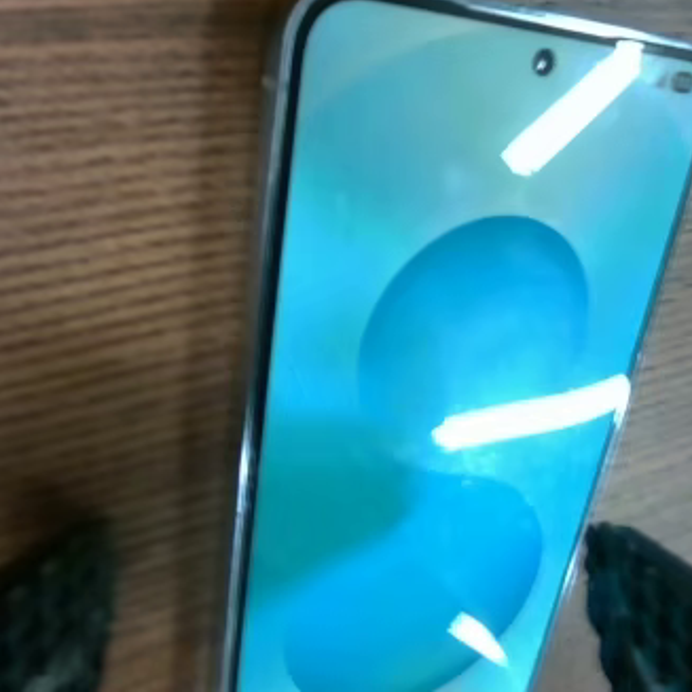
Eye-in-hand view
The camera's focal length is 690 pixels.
gripper advance to level with the phone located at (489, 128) - 0.021 m
Aim at the phone image vertical direction - Up
